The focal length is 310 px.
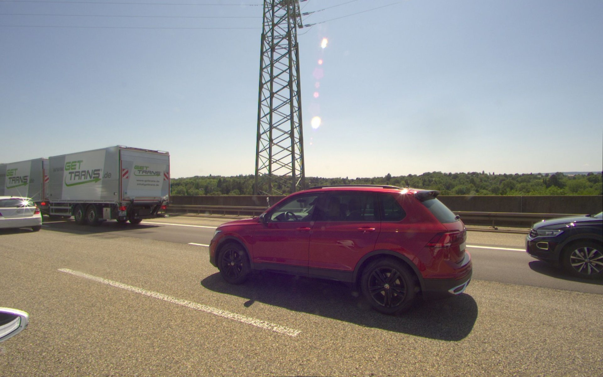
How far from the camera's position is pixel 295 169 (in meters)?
46.5

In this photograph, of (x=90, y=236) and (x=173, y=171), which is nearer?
(x=90, y=236)

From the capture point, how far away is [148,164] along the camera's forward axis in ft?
48.9

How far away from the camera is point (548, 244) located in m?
5.98

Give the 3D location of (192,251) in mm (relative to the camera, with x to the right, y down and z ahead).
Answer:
(-2997, 1513, 8486)

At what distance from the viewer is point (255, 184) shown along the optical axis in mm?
48004

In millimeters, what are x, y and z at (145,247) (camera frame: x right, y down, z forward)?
(-4591, 1493, 9065)

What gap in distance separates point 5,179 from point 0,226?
1303 centimetres

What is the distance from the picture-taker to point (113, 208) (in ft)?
47.5

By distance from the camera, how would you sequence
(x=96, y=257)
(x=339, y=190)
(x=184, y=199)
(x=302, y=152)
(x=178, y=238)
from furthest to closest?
(x=302, y=152)
(x=184, y=199)
(x=178, y=238)
(x=96, y=257)
(x=339, y=190)

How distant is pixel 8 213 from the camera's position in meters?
12.3

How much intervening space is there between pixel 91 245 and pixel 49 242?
183 cm

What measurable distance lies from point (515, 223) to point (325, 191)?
12528 mm

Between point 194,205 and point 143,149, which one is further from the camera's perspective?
point 194,205

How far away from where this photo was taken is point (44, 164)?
1825cm

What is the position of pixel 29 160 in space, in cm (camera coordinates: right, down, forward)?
(-1699, -203, 1926)

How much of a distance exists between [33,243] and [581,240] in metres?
14.2

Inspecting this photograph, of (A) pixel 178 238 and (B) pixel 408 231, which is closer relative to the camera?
(B) pixel 408 231

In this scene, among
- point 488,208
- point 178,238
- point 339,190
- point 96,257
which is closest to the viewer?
point 339,190

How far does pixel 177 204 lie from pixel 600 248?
23.5 metres

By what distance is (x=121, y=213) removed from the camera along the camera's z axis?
46.1ft

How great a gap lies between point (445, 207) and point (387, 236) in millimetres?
1063

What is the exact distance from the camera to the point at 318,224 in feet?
14.6
